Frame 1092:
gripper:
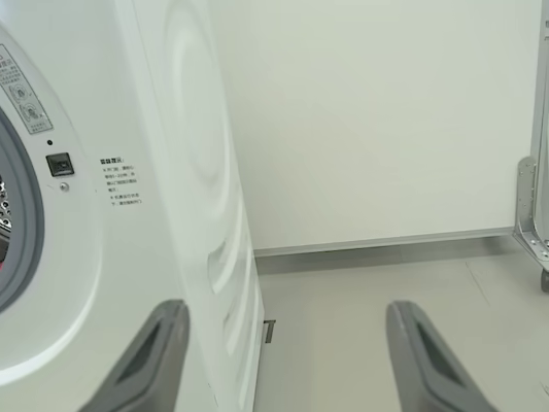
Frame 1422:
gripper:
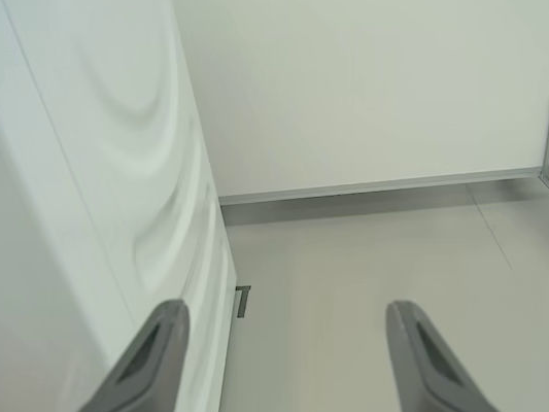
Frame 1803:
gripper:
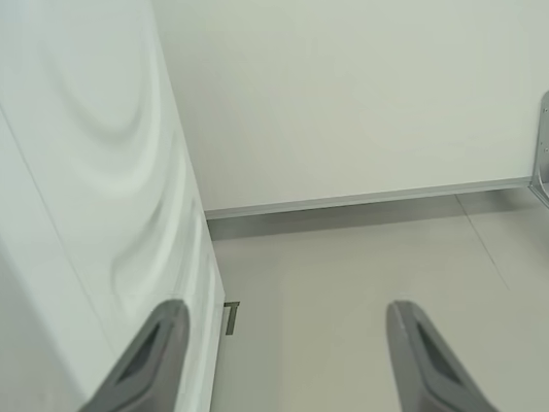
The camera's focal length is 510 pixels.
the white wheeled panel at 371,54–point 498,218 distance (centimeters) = 39.9
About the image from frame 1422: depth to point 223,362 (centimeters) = 67.8
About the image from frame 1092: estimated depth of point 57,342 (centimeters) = 54.3
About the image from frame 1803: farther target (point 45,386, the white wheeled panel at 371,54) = white wheeled panel at 371,54
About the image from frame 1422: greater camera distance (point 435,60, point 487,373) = point 435,60
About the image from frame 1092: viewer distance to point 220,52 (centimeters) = 103.4
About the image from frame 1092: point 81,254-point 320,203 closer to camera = point 81,254
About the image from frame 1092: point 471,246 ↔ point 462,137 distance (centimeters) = 32.1
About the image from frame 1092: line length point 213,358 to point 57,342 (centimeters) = 17.6
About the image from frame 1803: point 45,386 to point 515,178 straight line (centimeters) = 85.9
